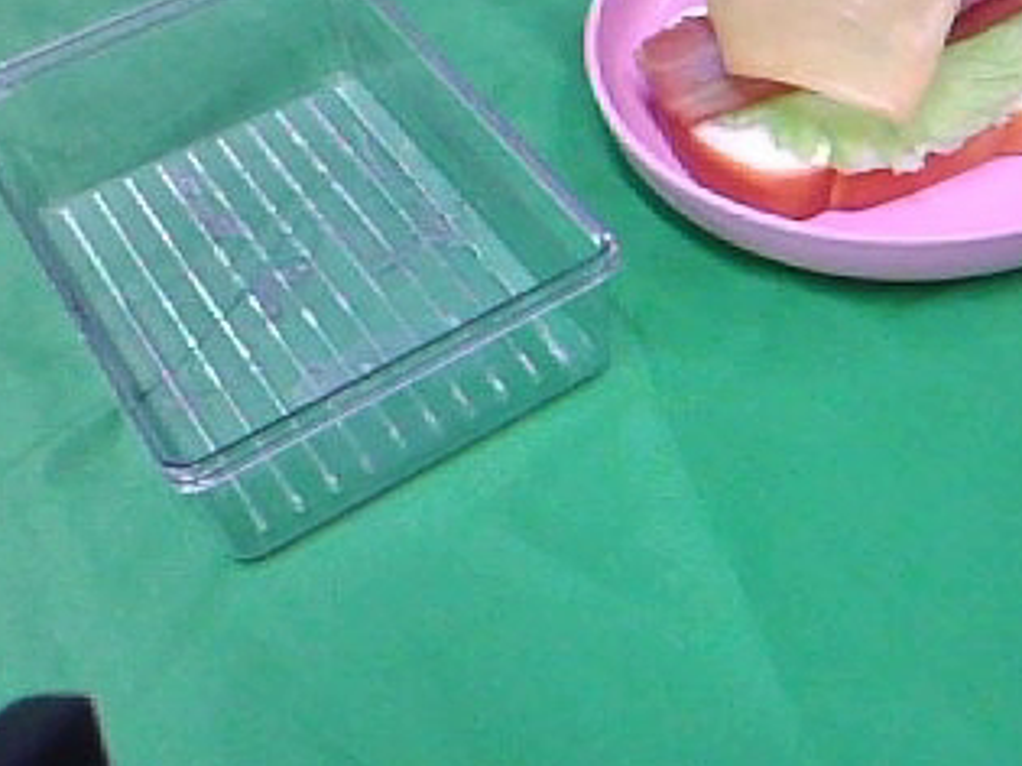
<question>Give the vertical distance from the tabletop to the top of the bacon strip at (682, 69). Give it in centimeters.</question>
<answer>It reaches 3.1 centimetres.</answer>
